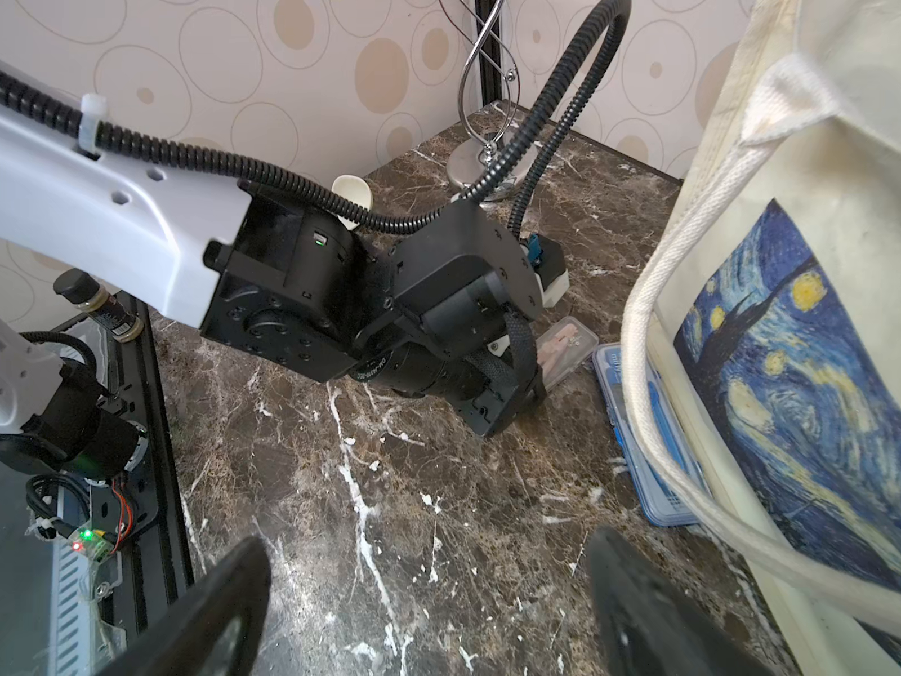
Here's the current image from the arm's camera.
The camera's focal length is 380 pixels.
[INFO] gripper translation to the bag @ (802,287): right 18.5 cm, up 2.4 cm, forward 11.7 cm
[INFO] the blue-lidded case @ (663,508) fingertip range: 28.3 cm
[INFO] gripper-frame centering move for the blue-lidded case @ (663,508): right 18.4 cm, down 15.8 cm
